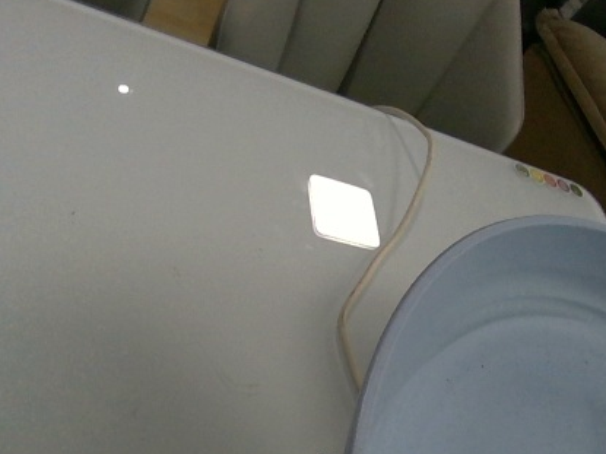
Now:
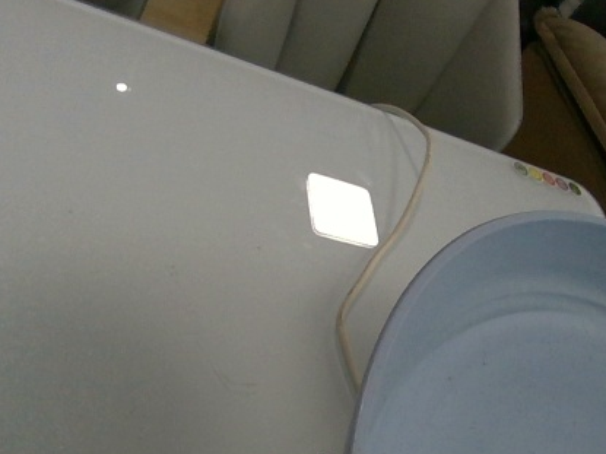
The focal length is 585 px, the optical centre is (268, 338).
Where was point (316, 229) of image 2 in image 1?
[317, 231]
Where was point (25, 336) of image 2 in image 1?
[28, 337]
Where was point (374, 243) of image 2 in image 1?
[376, 244]
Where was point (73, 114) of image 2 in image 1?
[76, 116]
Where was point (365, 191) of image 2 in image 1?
[367, 193]
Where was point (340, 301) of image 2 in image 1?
[342, 302]
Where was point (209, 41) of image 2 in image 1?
[211, 43]
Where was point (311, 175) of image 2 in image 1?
[313, 177]
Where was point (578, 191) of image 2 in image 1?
[580, 193]
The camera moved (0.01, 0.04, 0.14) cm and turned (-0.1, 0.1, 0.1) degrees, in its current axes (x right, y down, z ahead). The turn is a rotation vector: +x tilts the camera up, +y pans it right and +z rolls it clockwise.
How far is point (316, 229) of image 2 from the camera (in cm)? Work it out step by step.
In image 1: (317, 231)
Lens distortion: small
Without the rotation = (317, 231) rotated by (0.1, -0.1, -0.1) degrees = (316, 230)
Shift in y = 230 - 229 = 1 px, too small to triangulate
Depth by eye ≈ 55.3 cm
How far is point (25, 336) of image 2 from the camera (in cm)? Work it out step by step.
In image 1: (28, 337)
Lens distortion: small
Without the rotation = (28, 337) rotated by (0.1, -0.1, -0.1) degrees = (27, 336)
Shift in x = 27 - 25 = 2 px, too small to triangulate
Depth by eye ≈ 37.6 cm
